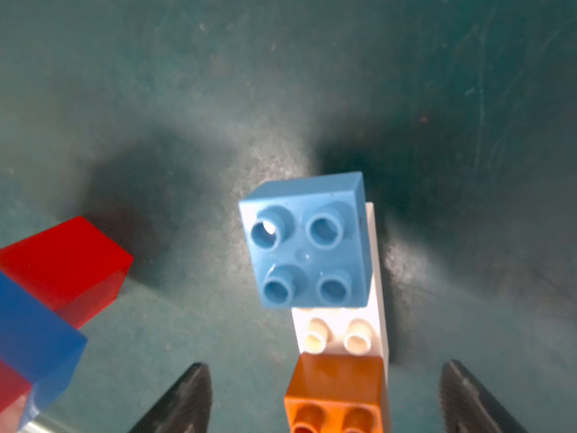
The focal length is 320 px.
Q: Depth of the white bar @ (340, 335) from the viewer? Tell me briefly.
A: 11.1 cm.
Q: Need the closer of the light-blue brick @ (310, 240) and the surface at (221, 189) to the camera. Tell me briefly.
A: The closer one is the light-blue brick @ (310, 240).
Q: Let me know whether the orange brick @ (339, 420) is farther from the camera than 20 cm. (yes/no)
A: No
Q: Depth of the surface at (435, 278) from the viewer? Tell me briefly.
A: 11.9 cm.
